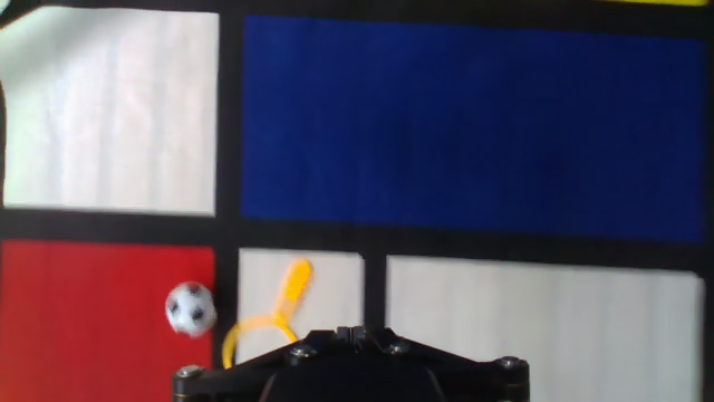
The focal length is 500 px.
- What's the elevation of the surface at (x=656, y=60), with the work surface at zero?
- 0.0 cm.
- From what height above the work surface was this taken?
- 37.0 cm.
